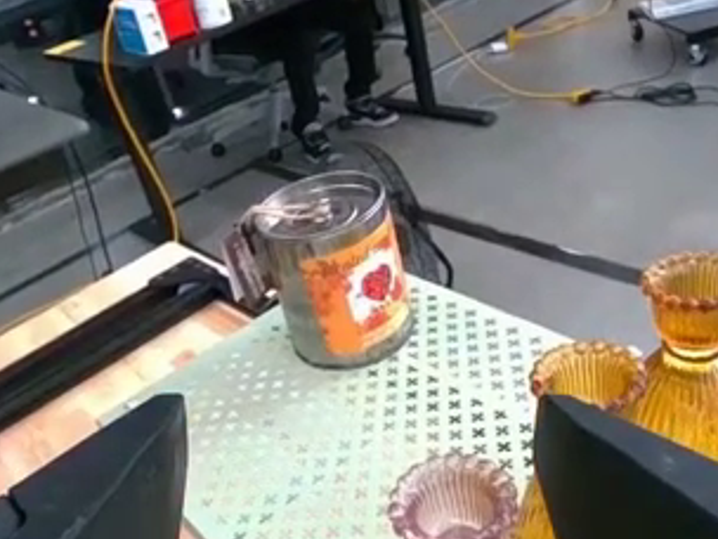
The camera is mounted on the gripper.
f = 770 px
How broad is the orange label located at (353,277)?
0.056m
